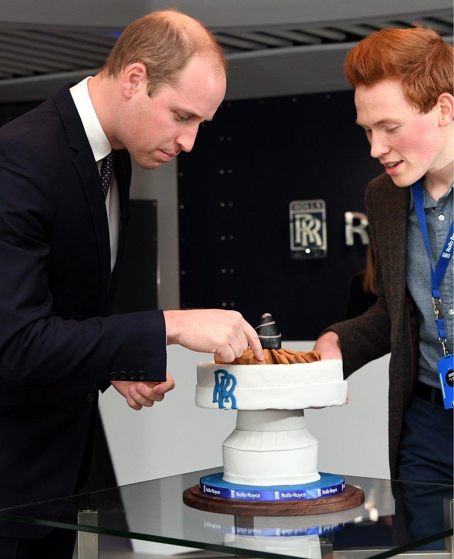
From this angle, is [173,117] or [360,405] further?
[360,405]

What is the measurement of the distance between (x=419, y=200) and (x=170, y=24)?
0.76 meters

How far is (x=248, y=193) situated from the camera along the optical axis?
6938mm

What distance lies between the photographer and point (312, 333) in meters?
6.71

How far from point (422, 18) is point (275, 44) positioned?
3.69 feet

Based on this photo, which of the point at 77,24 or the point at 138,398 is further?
the point at 77,24

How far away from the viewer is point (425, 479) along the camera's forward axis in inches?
75.9

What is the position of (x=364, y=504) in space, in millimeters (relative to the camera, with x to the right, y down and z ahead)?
(236, 385, 1353)

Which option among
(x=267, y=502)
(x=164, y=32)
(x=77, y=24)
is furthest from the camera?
(x=77, y=24)

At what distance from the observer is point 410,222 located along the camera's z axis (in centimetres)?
203

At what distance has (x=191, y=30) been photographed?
1661mm

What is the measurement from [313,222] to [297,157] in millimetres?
592

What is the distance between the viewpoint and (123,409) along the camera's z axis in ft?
10.7

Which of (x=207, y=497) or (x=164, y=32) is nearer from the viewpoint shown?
(x=207, y=497)

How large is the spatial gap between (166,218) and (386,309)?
17.3 feet

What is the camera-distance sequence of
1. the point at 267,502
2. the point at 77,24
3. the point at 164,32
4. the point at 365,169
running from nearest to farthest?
1. the point at 267,502
2. the point at 164,32
3. the point at 77,24
4. the point at 365,169

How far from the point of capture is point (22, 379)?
1.38 m

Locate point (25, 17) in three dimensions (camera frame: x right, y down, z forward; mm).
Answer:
(-1303, -1691, 5094)

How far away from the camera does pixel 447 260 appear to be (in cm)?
187

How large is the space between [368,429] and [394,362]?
1.05 m

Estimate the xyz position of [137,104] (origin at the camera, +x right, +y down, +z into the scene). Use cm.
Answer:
(-18, -36, 163)

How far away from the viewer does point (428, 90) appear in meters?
1.81

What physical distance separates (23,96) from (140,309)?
214 cm
